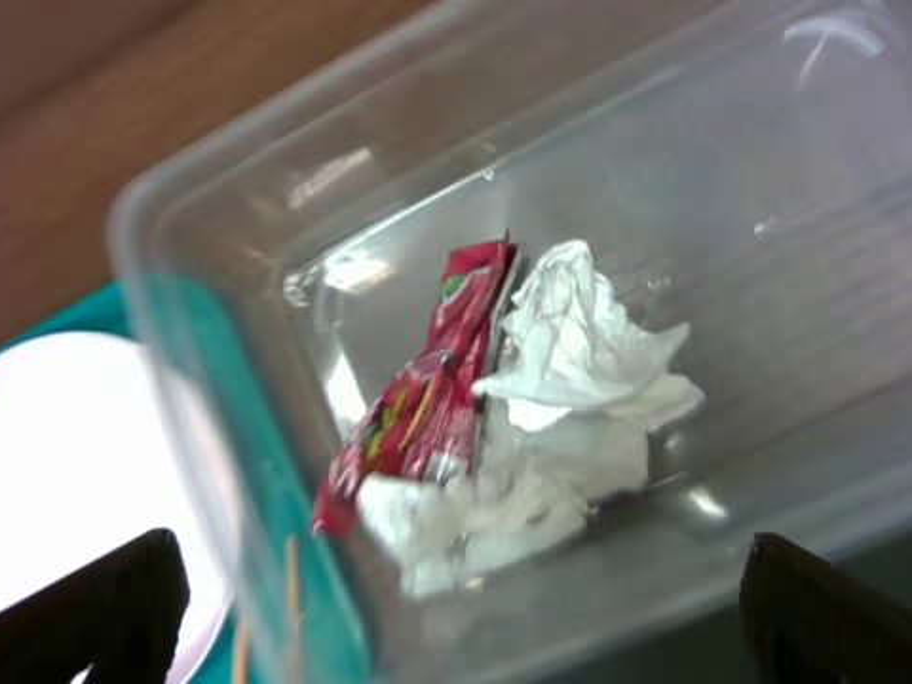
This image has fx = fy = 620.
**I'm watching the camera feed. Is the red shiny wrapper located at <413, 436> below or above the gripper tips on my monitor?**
In the photo, the red shiny wrapper located at <413, 436> is above the gripper tips.

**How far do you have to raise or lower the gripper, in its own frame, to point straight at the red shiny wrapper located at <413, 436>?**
It's 0.059 meters down.

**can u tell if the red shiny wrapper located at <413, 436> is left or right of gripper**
That's left.

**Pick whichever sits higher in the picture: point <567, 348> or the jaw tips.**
In the picture, point <567, 348> appears higher than the jaw tips.

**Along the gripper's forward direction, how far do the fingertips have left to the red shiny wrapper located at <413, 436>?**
0.125 meters more.

